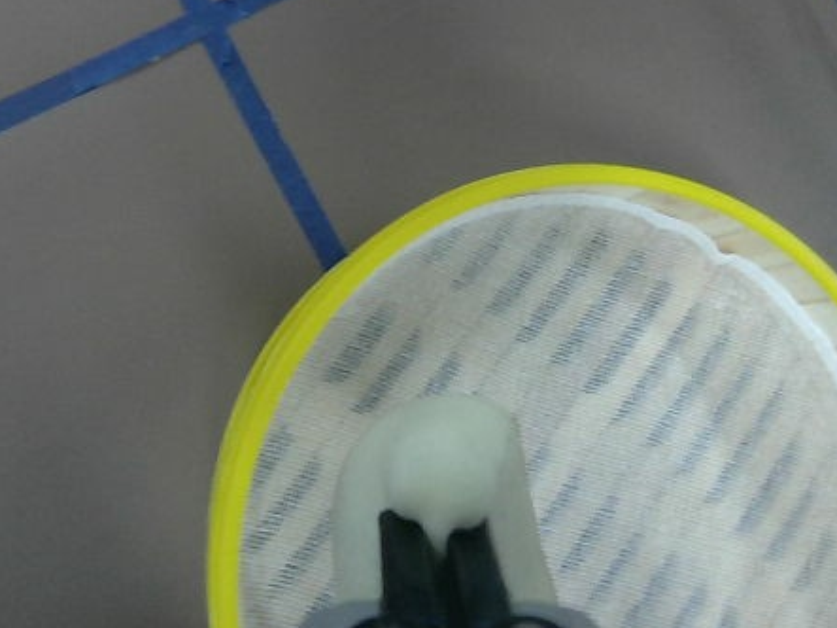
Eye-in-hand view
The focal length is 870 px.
1. The bun near column 439, row 462: how do the jaws need to move on all three axes to get there in millimetres? Roughly is fine.
0 to the right / 23 up / 9 back
2. What move in the plane perpendicular to the gripper's axis makes the tool tip face the tray near column 261, row 383 head-on in millimetres? Roughly is fine.
40 to the left / 16 up
3. how far forward must the claw go to be level with the tray near column 261, row 383
Report lengths in millimetres. Roughly is fine. Number only.
73
